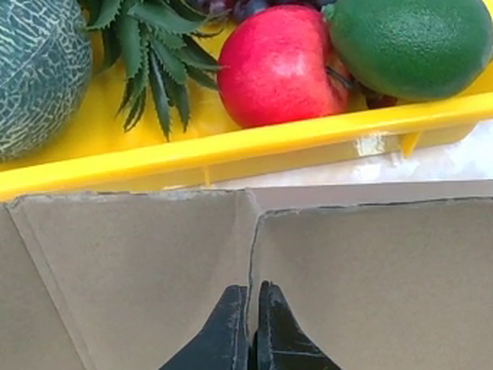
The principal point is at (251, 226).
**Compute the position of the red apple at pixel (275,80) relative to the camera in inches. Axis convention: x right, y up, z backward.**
0.5, 3.0, -11.8

